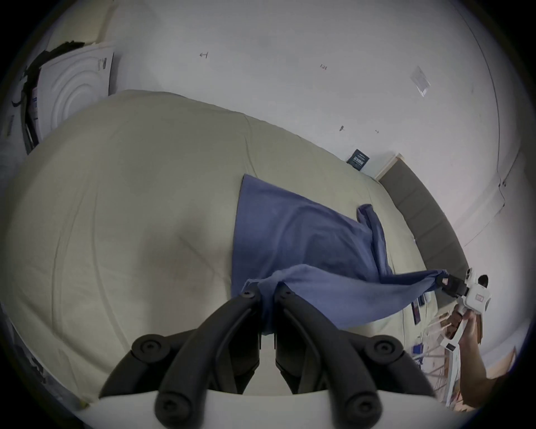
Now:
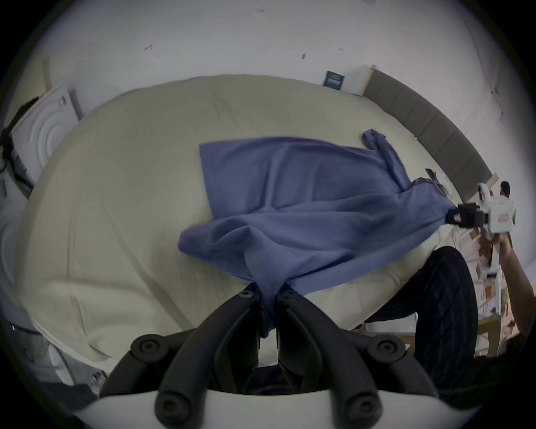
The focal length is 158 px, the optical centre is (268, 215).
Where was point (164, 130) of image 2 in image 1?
[180, 191]
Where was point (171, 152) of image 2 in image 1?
[182, 238]
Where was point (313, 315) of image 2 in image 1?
on the gripper
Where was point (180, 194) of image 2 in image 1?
[187, 308]
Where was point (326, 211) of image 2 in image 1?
hidden
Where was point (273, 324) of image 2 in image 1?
on the gripper
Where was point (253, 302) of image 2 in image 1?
on the gripper
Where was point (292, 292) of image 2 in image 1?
on the gripper
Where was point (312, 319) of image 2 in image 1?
on the gripper
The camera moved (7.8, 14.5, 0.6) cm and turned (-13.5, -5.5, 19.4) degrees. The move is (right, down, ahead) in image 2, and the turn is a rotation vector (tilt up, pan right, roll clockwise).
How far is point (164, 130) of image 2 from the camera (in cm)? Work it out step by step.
Same point in image 1: (180, 191)
Lens distortion: too large to triangulate
Depth by eye ≈ 29.1 cm
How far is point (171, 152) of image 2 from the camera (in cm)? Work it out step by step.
Same point in image 1: (182, 238)
Lens distortion: too large to triangulate
Depth by eye ≈ 25.5 cm
